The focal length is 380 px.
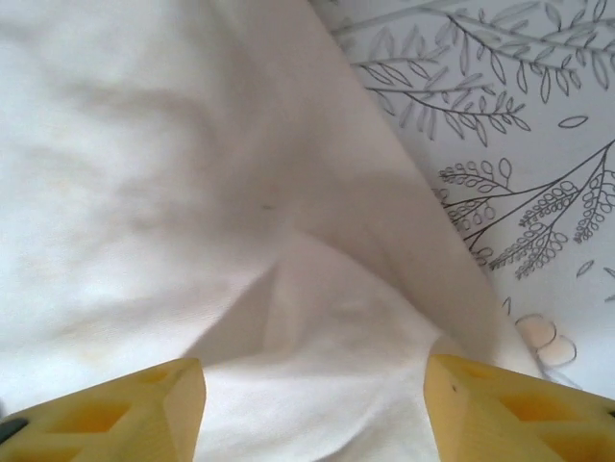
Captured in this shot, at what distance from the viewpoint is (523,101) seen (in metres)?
0.09

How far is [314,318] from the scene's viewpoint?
0.11m

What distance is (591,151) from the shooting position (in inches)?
3.45

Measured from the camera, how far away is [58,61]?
122mm

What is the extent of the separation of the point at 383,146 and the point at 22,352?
172 mm

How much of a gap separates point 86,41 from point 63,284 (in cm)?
8.8

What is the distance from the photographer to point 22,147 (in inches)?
5.31

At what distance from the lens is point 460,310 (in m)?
0.10

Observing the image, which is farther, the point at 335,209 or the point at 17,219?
the point at 17,219

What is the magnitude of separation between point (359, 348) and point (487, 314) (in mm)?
37

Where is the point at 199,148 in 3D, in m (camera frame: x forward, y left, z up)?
(0.115, 0.034, 0.025)

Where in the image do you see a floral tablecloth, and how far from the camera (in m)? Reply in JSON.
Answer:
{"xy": [538, 144], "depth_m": 0.090}

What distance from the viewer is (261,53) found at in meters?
0.10

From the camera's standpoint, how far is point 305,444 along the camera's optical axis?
12.3cm

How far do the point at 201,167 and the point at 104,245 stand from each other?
0.05m

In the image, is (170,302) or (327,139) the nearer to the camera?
(327,139)

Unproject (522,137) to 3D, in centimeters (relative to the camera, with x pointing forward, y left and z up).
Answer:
(9.1, -5.2, 2.3)

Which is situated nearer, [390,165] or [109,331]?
[390,165]
